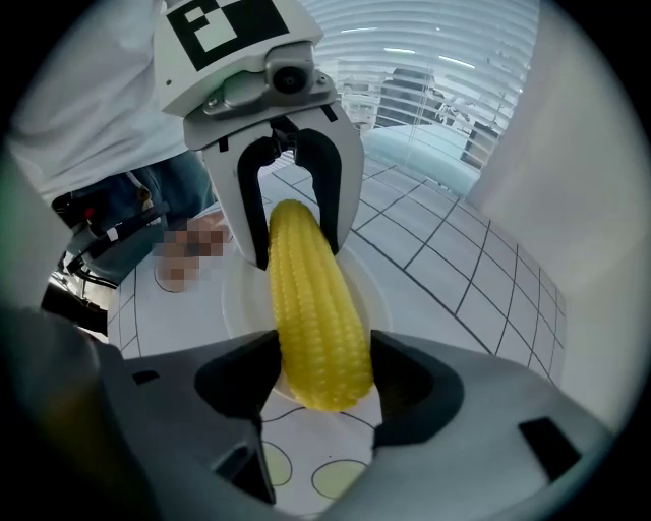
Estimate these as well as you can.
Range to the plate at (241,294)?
I'd estimate 5.4 inches.
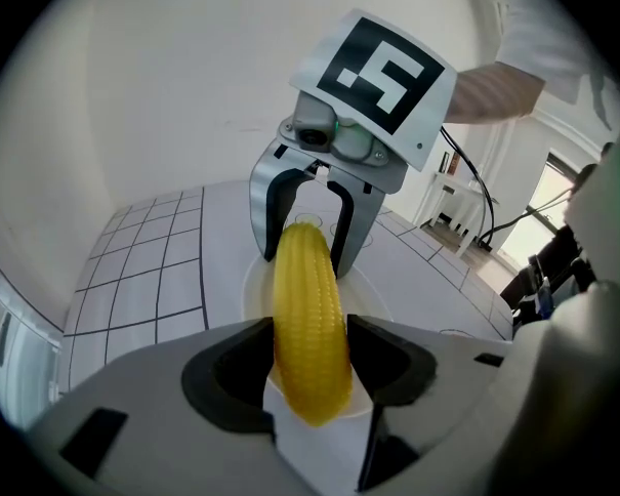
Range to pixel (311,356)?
I'd estimate 2.8 inches.
